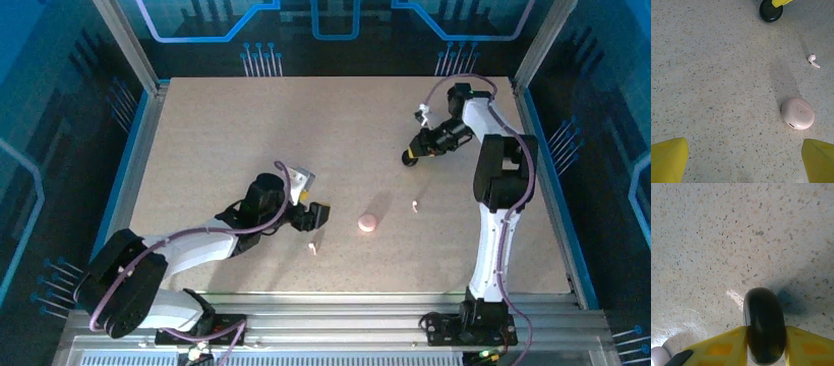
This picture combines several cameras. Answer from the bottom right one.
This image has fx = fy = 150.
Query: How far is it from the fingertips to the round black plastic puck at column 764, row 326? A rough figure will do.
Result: 15 mm
